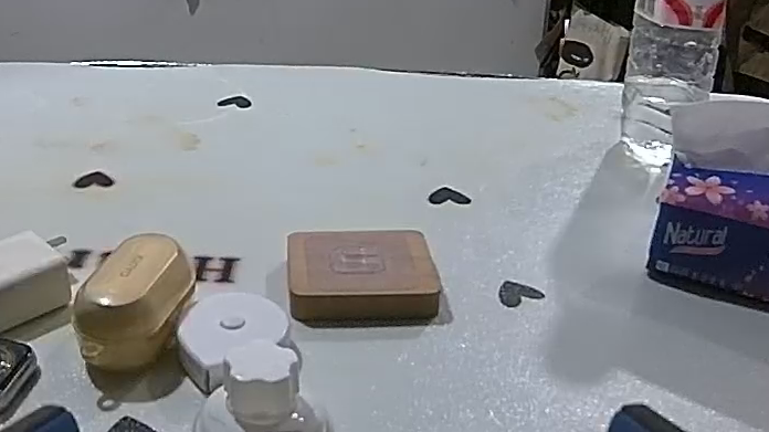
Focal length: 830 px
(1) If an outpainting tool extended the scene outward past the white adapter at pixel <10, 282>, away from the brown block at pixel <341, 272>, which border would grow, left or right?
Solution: left
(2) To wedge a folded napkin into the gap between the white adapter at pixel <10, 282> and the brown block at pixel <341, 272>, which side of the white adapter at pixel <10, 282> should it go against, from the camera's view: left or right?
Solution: right
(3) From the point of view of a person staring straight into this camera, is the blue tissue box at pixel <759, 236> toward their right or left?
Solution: left
